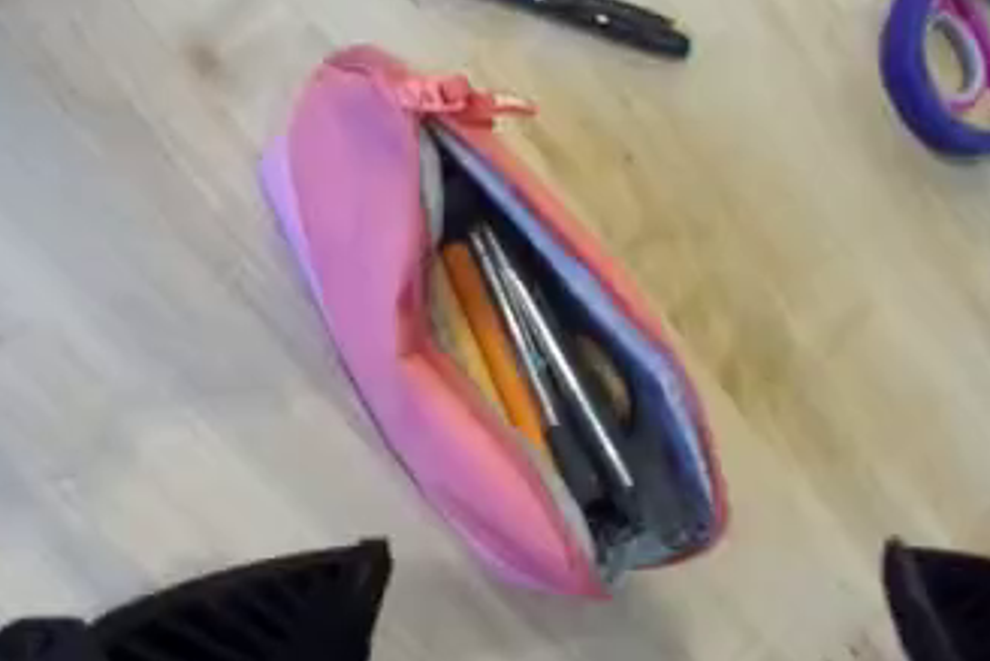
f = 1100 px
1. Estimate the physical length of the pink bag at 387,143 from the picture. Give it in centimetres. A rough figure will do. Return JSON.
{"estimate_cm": 22}
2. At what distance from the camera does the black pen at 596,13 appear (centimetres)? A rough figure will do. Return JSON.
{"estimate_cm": 47}
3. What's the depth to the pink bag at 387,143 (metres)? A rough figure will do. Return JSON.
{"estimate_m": 0.37}
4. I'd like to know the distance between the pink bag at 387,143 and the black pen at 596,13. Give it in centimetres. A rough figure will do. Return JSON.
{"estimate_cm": 15}
